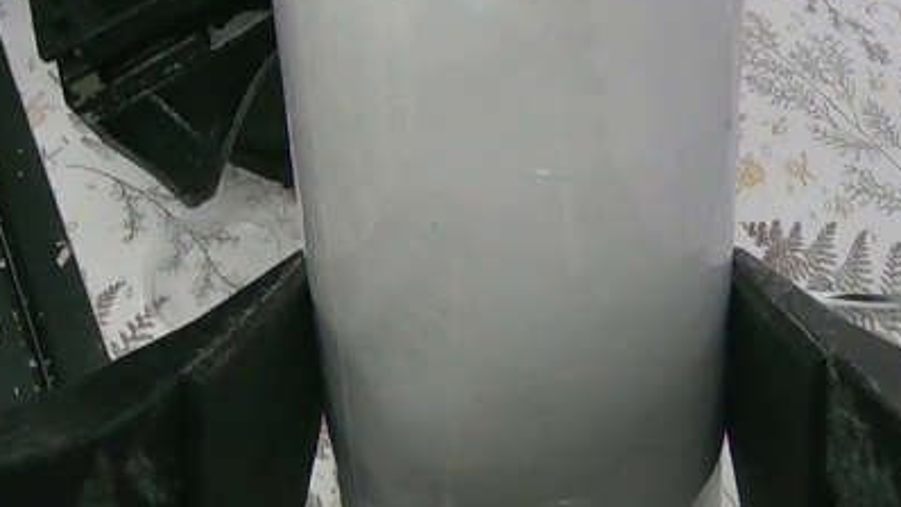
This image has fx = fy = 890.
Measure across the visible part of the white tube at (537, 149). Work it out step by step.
Physical span: about 5.3 cm
Edges: (295, 149), (734, 149)
Span in the image = 734 - 295 = 439 px
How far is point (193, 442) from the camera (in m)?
0.087
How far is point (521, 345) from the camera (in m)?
0.101
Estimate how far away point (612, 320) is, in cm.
10.3
